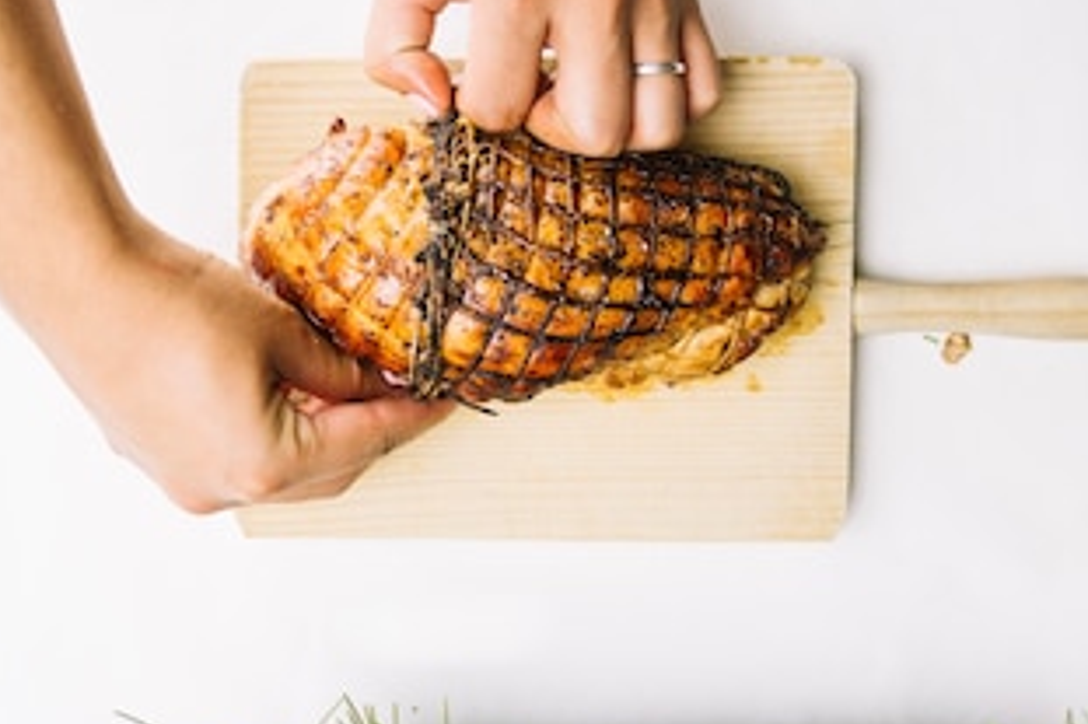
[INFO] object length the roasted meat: 19.0 cm
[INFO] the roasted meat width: 8.8 cm
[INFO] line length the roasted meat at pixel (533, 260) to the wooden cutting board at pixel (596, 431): 10.3 cm
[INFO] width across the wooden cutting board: 18.5 cm
